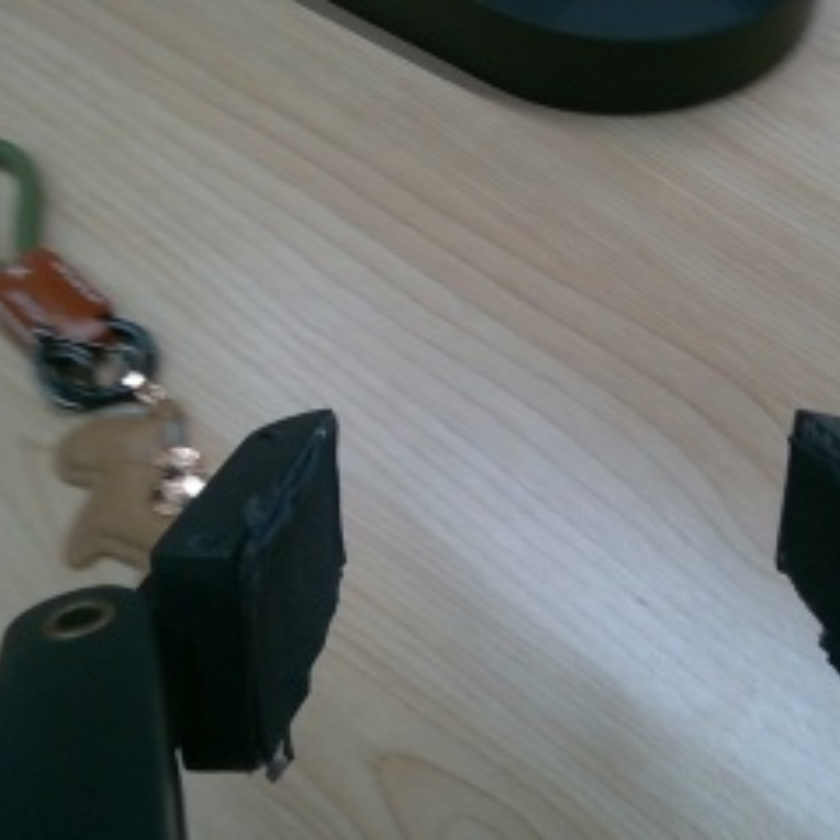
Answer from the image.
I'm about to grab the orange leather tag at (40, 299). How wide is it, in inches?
It's about 1.0 inches across.
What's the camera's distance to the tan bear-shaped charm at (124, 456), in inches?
Depth: 8.0 inches.
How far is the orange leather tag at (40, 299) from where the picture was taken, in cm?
That's 21.5 centimeters.
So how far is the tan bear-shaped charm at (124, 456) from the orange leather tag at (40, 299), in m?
It comes to 0.054 meters.
